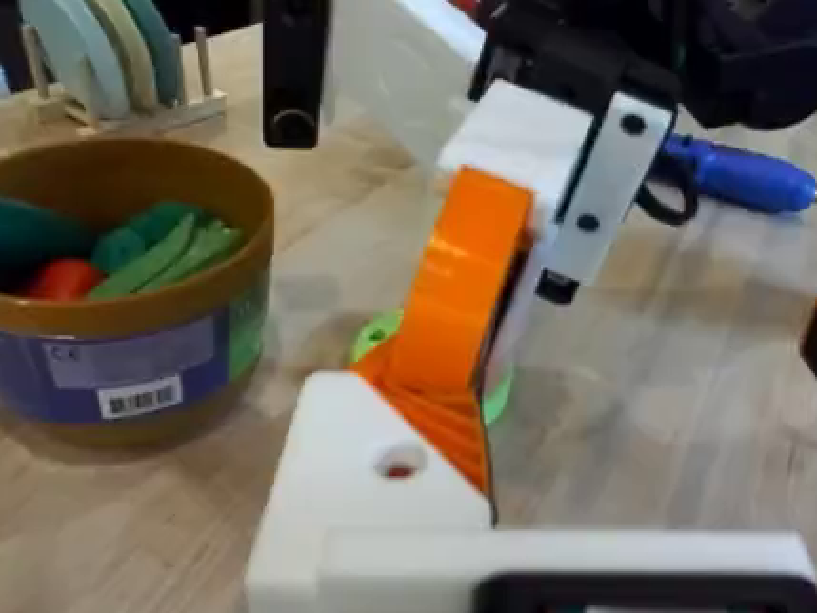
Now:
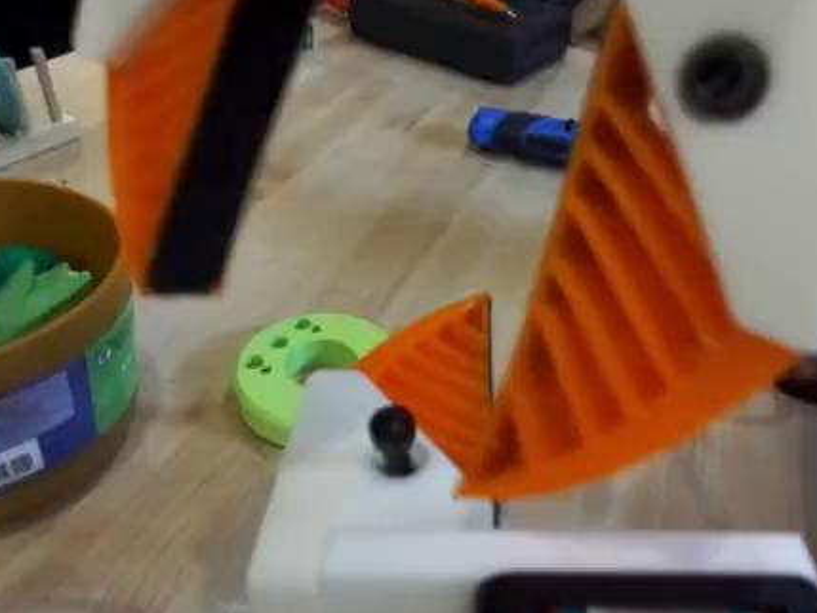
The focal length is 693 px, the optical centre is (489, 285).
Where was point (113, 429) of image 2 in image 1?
[239, 378]
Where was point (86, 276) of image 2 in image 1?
[237, 235]
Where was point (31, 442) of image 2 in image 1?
[175, 377]
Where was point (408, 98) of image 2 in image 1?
hidden
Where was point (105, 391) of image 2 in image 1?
[240, 341]
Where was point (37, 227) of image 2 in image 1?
[194, 186]
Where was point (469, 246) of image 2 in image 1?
hidden
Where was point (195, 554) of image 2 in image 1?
hidden
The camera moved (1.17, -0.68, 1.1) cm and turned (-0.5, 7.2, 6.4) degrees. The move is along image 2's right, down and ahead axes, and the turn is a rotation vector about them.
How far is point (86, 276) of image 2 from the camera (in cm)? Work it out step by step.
Same point in image 1: (237, 235)
Lens distortion: small
Corrected for the turn = (237, 235) rotated by (0.5, -7.2, -6.4) degrees = (128, 261)
Disparity in x = 128 - 86 = 42 px
Pixels from centre = 128 - 489 = -361 px
Depth = (focal length · move right - pixels from centre · move ahead) / disparity = (693 · 1.17 - (-361) · 1.1) / 42 = (810.81 - (-397.1)) / 42 = 1207.91 / 42 = 28.8 cm
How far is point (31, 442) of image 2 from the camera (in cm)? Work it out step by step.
Same point in image 1: (175, 377)
Lens distortion: small
Corrected for the turn = (175, 377) rotated by (0.5, -7.2, -6.4) degrees = (77, 419)
Disparity in x = 77 - 31 = 46 px
Pixels from centre = 77 - 489 = -412 px
Depth = (focal length · move right - pixels from centre · move ahead) / disparity = (693 · 1.17 - (-412) · 1.1) / 46 = (810.81 - (-453.2)) / 46 = 1264.01 / 46 = 27.5 cm
